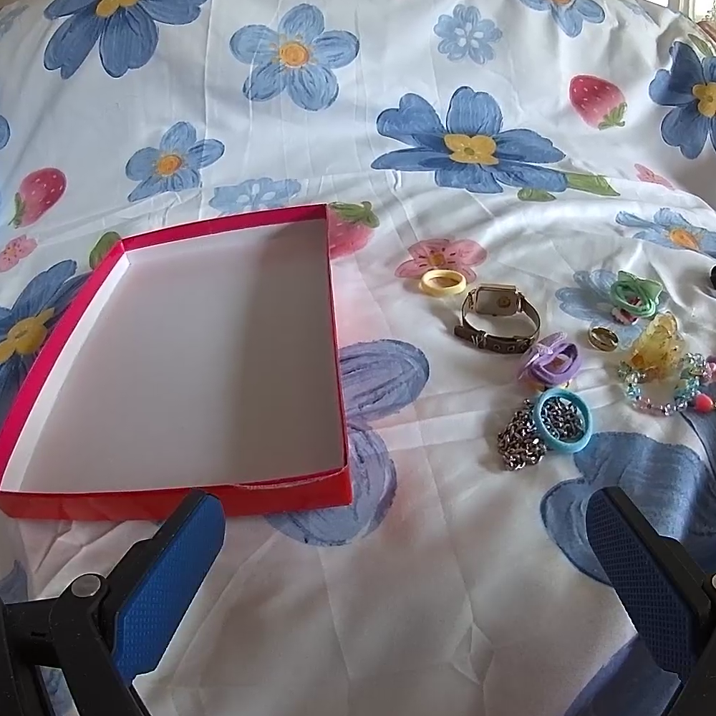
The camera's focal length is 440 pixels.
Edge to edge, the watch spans 60 millimetres.
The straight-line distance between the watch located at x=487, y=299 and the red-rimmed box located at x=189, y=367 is 217 millimetres.
